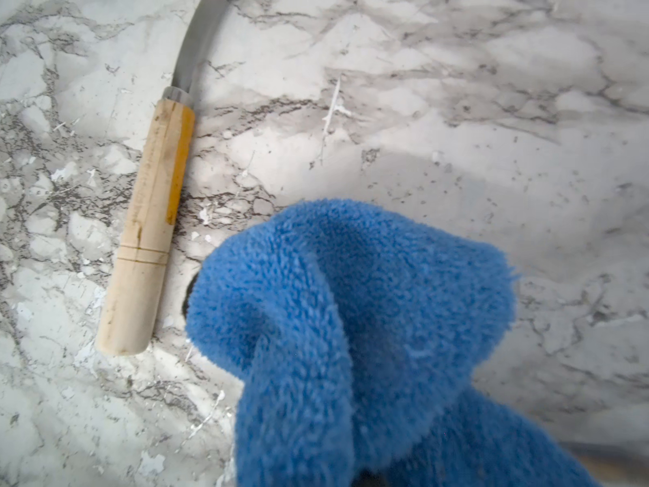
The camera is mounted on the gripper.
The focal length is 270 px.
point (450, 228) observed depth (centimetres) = 13.0
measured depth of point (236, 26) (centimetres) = 16.5
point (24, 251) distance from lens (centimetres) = 16.8
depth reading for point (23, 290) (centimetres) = 16.4
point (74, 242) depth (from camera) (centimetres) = 16.3
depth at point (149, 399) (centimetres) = 14.1
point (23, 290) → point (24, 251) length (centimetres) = 2.4
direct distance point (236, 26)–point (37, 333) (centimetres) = 21.9
